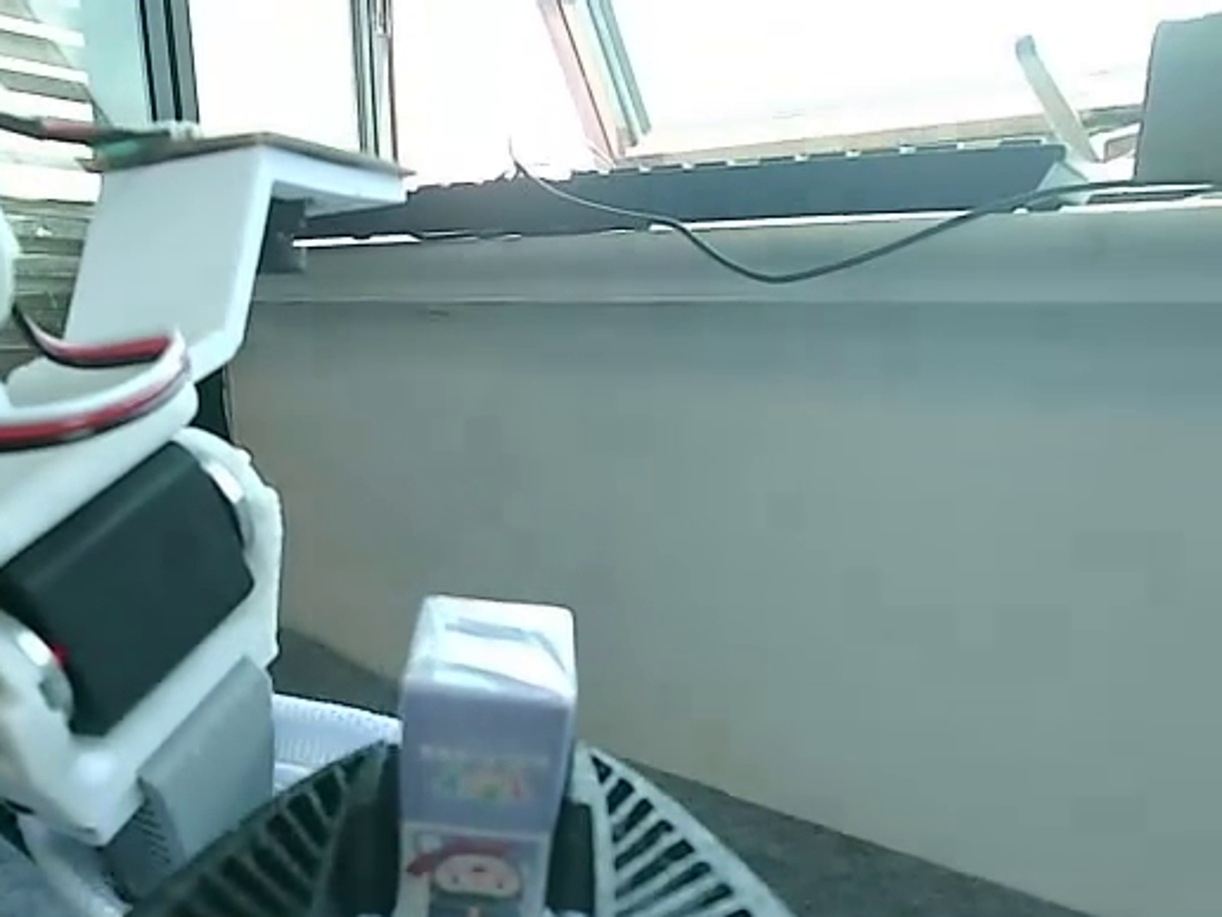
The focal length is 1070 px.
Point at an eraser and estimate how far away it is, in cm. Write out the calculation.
Position in the image: (489, 688)
Opposite edges: (402, 804), (560, 809)
Size in pixels = √((560 - 402)² + (809 - 804)²) = 158 px
Real size ≈ 1.7 cm
Depth = focal length · real size / size in pixels = 1070 · 1.7 / 158 = 11.5 cm
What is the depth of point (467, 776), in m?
0.114
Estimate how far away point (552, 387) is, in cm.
54.0
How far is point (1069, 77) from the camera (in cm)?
72.3
